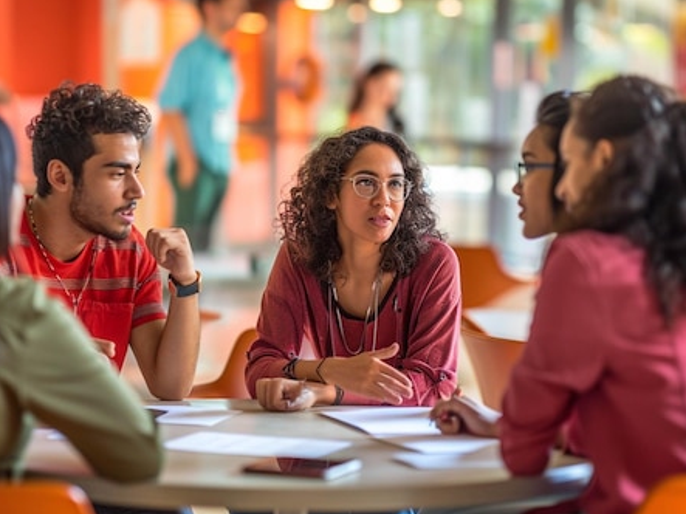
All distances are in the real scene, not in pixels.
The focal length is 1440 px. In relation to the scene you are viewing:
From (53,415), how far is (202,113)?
25.2 ft

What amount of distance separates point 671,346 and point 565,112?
2.14 feet

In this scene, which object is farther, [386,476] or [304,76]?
[304,76]

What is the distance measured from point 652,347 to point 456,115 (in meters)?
9.86

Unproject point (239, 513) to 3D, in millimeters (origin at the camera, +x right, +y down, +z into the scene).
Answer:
(-243, 600, 3374)

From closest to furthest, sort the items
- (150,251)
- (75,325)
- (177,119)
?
(75,325)
(150,251)
(177,119)

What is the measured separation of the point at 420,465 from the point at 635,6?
8582 millimetres

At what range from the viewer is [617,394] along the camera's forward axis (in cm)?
222

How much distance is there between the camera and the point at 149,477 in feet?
7.38

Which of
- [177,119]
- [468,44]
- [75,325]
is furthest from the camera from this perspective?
[468,44]

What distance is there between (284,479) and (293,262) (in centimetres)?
121

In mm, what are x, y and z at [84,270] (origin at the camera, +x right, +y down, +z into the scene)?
(-584, 30, 3252)

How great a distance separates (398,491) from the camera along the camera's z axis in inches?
87.5

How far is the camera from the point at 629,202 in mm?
2222

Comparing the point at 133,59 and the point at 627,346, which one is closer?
the point at 627,346

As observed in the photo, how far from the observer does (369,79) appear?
9210 mm

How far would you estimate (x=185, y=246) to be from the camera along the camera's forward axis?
3172mm

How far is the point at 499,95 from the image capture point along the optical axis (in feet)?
37.7

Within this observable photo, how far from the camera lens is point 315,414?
9.41 ft

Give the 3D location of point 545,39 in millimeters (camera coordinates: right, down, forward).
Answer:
(1572, -1686, 11162)

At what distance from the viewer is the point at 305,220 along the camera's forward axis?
352 centimetres

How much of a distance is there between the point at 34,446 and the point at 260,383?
0.56m

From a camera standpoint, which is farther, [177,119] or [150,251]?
[177,119]
